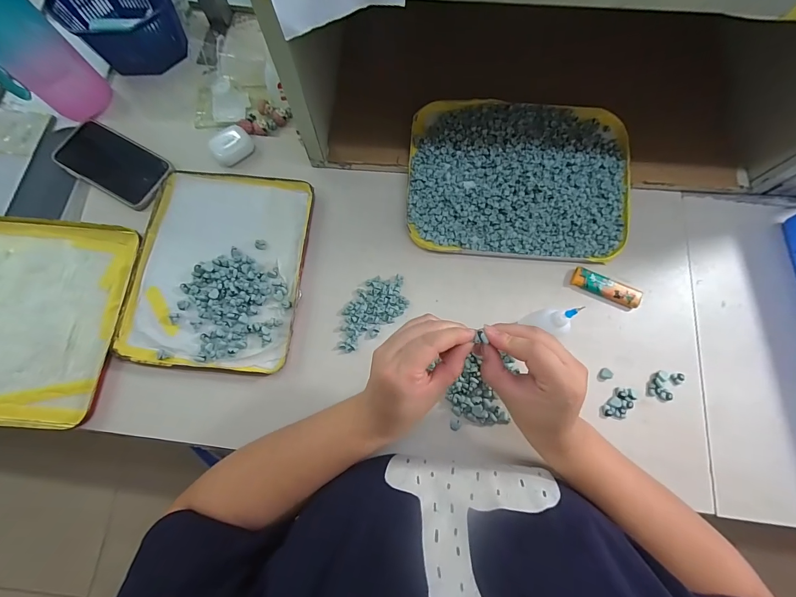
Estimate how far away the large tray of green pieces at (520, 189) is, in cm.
44.5
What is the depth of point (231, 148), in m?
0.457
